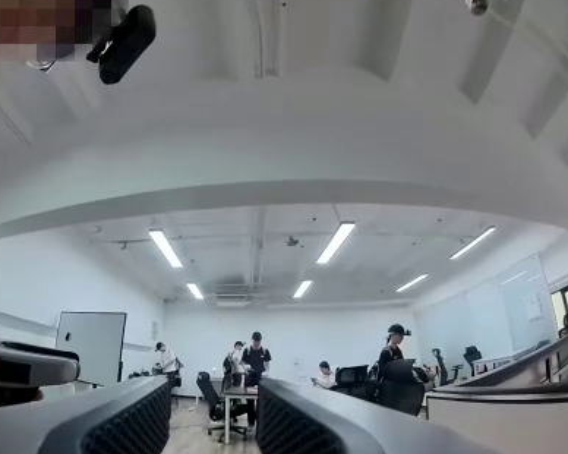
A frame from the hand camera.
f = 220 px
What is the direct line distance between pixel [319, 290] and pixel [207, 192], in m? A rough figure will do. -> 6.01 metres
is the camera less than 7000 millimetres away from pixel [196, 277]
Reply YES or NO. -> YES
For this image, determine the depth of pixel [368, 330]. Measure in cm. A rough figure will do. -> 639 centimetres
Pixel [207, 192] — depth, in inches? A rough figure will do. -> 51 inches
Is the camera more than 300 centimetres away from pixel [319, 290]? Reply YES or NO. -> YES
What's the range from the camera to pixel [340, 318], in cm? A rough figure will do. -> 652 centimetres
